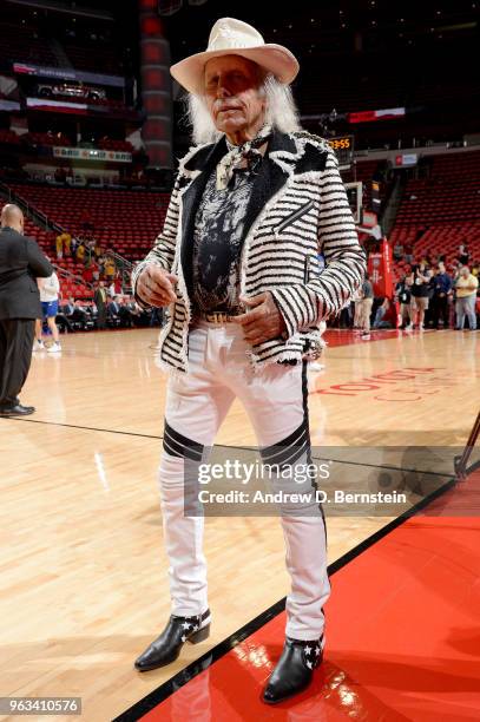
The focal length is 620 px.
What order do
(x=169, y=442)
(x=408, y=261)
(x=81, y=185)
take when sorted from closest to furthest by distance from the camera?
1. (x=169, y=442)
2. (x=408, y=261)
3. (x=81, y=185)

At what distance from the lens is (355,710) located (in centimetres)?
134

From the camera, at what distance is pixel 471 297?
38.2 feet

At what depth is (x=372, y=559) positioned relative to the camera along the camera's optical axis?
2.11 m

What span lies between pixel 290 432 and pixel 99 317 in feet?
44.6

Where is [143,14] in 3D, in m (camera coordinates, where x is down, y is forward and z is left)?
(-13.50, 24.19, 3.77)

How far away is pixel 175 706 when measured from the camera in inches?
53.3

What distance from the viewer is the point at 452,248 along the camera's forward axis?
18.6m

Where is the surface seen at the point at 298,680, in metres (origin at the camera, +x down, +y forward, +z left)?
(0.72, 1.40, -0.13)

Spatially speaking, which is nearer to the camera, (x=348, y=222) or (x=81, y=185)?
(x=348, y=222)

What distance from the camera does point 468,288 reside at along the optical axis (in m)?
11.3

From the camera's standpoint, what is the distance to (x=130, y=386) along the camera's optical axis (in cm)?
592

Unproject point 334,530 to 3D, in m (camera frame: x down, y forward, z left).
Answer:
(0.66, 2.40, -0.37)

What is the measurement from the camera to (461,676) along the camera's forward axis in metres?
1.47

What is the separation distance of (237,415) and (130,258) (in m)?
16.3

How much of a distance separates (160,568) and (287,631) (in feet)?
2.43

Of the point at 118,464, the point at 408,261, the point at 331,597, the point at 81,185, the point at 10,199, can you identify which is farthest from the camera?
the point at 81,185

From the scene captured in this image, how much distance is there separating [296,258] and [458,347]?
8228 mm

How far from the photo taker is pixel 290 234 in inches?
53.5

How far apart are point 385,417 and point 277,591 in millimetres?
2616

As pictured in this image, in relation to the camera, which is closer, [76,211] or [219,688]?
[219,688]

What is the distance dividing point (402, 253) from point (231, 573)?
18065 millimetres

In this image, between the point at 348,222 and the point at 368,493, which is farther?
the point at 368,493
